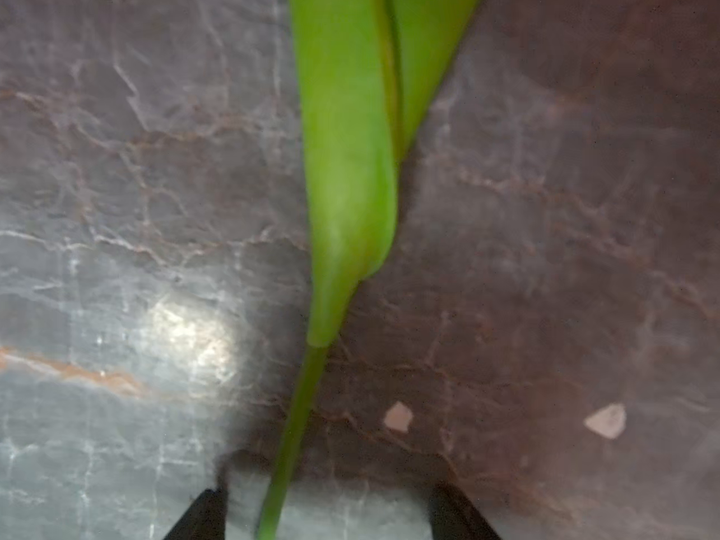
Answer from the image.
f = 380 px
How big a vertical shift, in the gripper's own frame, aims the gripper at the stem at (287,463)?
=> Shift 10 mm up to line up.
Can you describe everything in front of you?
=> A green plant stem with broad, smooth leaves wrapped around it lies across a dark, greyish-brown surface that looks like marble, with pale and rusty veins. The surface has a bright light reflection on the left and two small pale patches on the right. The dark tips of my gripper show at the bottom edge, on either side of the thin stem.
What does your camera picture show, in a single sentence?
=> It shows a green stem with broad leaves on a dark, veined, marble-like surface, with the tips of my gripper at the bottom edge.
